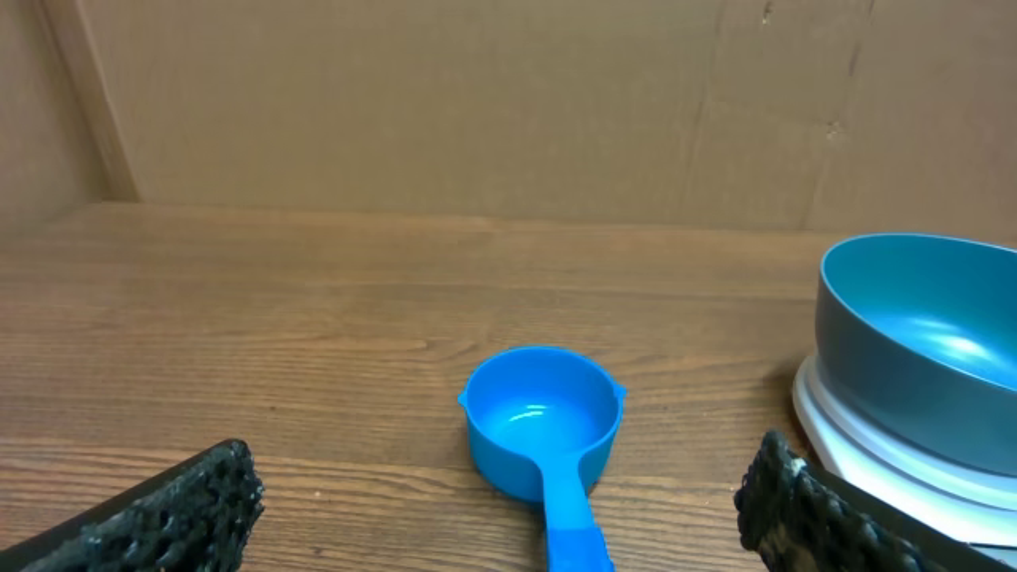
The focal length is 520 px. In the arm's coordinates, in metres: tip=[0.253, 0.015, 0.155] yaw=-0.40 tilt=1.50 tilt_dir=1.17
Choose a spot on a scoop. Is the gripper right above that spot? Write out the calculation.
Scoop: pixel (542, 421)
Spot straight below the gripper: below the image
Error right in the image ≈ 0.026 m
Error up in the image ≈ 0.170 m
Image right, in the arm's axes = (cos(yaw), sin(yaw)) = (cos(-0.40), sin(-0.40)) = (0.921, -0.389)
Image up, in the arm's axes = (-sin(yaw), cos(yaw)) = (0.389, 0.921)
Move = error right × image right + error up × image up = 0.026 × (0.921, -0.389) + 0.170 × (0.389, 0.921) = (0.090, 0.146) m
New position = tip + move = (0.253, 0.015) + (0.090, 0.146) = (0.343, 0.161) m
Distance to move = √(0.090² + 0.146²) = 0.172 m
Lined up (within 0.02 m)? 0.172 ≥ 0.02, so no
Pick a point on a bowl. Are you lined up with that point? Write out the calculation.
Bowl: pixel (931, 332)
Spot straight below the gripper: below the image
Error right in the image ≈ 0.290 m
Error up in the image ≈ 0.219 m
Image right, in the arm's axes = (cos(yaw), sin(yaw)) = (cos(-0.40), sin(-0.40)) = (0.921, -0.389)
Image up, in the arm's axes = (-sin(yaw), cos(yaw)) = (0.389, 0.921)
Move = error right × image right + error up × image up = 0.290 × (0.921, -0.389) + 0.219 × (0.389, 0.921) = (0.352, 0.089) m
New position = tip + move = (0.253, 0.015) + (0.352, 0.089) = (0.605, 0.104) m
Distance to move = √(0.352² + 0.089²) = 0.363 m
Lined up (within 0.02 m)? 0.363 ≥ 0.02, so no
